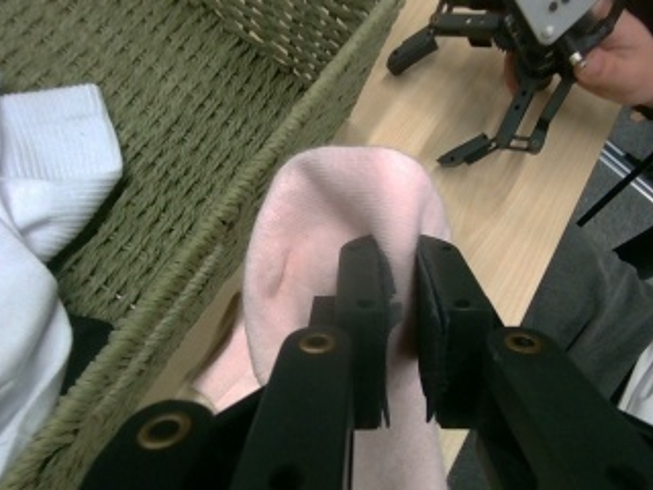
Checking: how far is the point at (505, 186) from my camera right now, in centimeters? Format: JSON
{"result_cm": 34.5}
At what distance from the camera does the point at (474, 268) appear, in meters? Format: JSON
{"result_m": 0.319}
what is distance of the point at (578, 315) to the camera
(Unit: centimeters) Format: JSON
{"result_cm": 41.0}
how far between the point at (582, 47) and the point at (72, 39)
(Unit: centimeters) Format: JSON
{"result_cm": 31.0}
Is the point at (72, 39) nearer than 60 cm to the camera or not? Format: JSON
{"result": true}
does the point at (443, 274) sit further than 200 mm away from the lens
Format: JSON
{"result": false}
